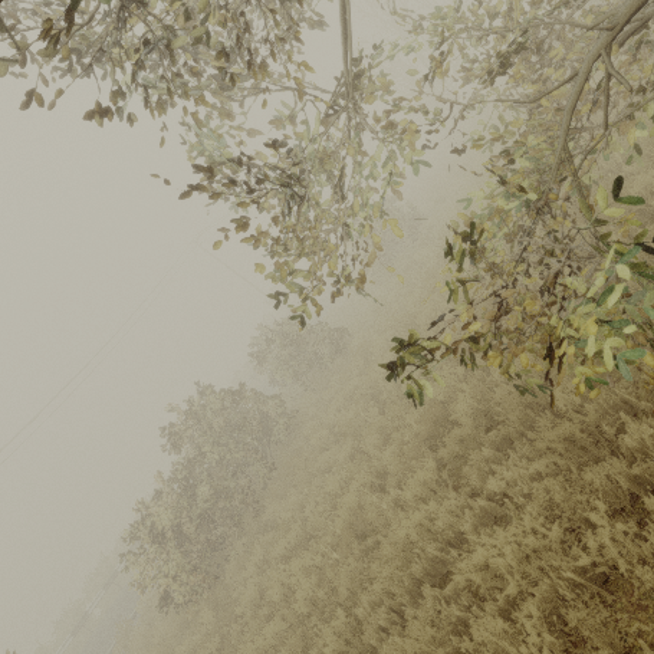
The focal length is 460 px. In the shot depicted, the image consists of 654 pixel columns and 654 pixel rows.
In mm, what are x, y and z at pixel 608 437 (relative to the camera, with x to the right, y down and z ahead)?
(2649, 1026, 4477)

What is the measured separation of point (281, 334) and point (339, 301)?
1014 cm

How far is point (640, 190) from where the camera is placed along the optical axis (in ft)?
21.4

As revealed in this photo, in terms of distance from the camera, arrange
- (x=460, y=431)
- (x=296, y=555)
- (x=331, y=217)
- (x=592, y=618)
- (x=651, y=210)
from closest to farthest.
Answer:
(x=592, y=618) → (x=331, y=217) → (x=460, y=431) → (x=651, y=210) → (x=296, y=555)

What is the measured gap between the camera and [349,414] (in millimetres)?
11202

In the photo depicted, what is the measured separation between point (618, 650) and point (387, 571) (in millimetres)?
2696

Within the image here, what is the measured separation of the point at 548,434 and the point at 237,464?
11.9 meters

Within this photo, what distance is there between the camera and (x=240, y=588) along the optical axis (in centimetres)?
1009

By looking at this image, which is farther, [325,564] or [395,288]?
[395,288]

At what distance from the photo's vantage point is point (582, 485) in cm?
432

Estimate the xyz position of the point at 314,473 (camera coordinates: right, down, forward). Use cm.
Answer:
(-31, 334, 1083)

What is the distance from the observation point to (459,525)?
18.0 ft

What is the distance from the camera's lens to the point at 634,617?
11.9 feet

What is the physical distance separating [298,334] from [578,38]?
11.3m

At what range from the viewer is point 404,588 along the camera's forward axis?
5.57 meters

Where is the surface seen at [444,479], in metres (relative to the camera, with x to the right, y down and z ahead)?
(1.64, 2.11, 6.64)

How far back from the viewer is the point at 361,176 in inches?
168

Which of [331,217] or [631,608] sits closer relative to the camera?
[631,608]

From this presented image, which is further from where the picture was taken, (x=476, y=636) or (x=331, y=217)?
(x=331, y=217)

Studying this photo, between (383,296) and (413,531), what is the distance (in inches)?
421

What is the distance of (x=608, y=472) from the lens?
430 centimetres

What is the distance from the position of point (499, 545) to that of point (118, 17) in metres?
4.61

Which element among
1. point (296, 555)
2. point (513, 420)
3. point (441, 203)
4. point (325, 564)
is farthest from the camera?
point (441, 203)
